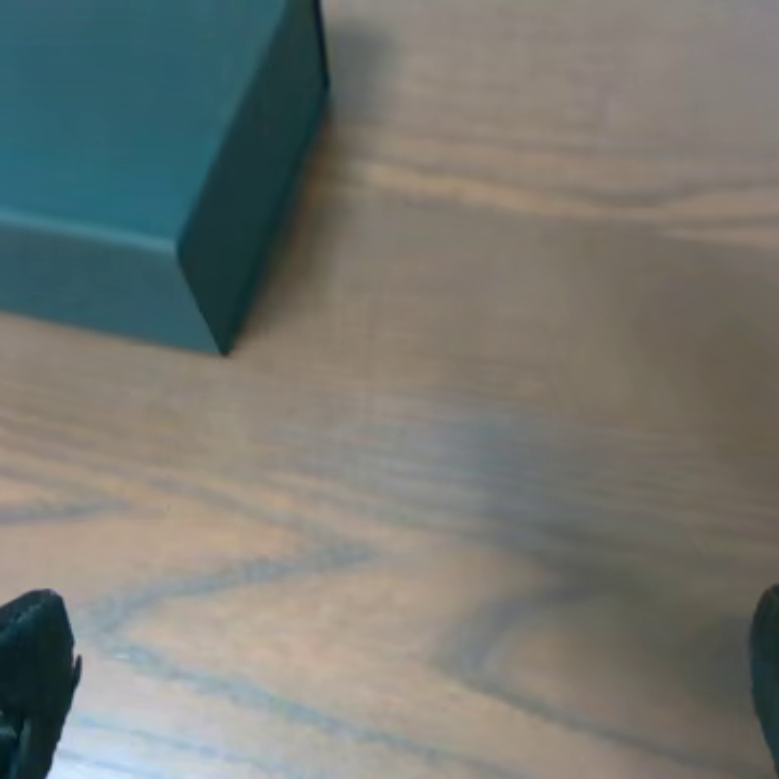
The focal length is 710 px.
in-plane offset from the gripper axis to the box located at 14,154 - left: 149mm and up: 41mm
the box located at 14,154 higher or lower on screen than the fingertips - higher
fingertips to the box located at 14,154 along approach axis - 207mm
